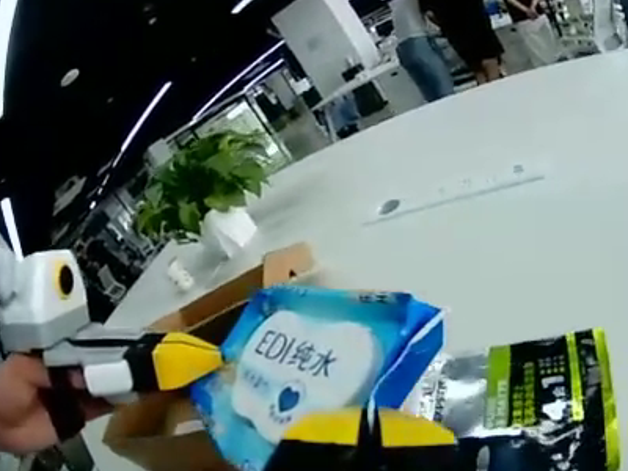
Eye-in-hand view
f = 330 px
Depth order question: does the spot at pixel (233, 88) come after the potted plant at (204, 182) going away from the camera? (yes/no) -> yes
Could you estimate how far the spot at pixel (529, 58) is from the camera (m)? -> 2.036m
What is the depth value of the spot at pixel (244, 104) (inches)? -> 245.7in
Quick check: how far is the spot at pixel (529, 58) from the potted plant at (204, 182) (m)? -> 2.747m
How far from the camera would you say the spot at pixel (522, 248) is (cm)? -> 28.6cm
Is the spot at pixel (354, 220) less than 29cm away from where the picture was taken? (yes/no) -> no
